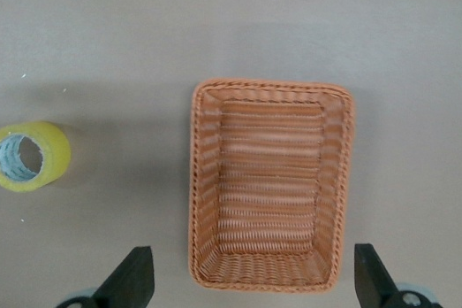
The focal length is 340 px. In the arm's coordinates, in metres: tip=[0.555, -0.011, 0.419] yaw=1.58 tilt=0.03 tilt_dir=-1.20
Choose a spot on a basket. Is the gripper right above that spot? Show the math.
Basket: at (271, 140)
Spot straight below the gripper: (273, 131)
Gap right in the image ~ -0.004 m
Gap up in the image ~ -0.016 m
Image right, in the arm's axes = (cos(yaw), sin(yaw)) = (cos(1.58), sin(1.58)) = (-0.009, 1.000)
Image up, in the arm's axes = (-sin(yaw), cos(yaw)) = (-1.000, -0.009)
Move = gap right * image right + gap up * image up = -0.004 * (-0.009, 1.000) + (-0.016) * (-1.000, -0.009) = (0.016, -0.004) m
Goal = tip + move = (0.555, -0.011) + (0.016, -0.004) = (0.571, -0.015) m
Length of the move = sqrt(0.016**2 + (-0.004)**2) = 0.016 m
Lined up (within 0.02 m)? 0.016 < 0.02, so yes
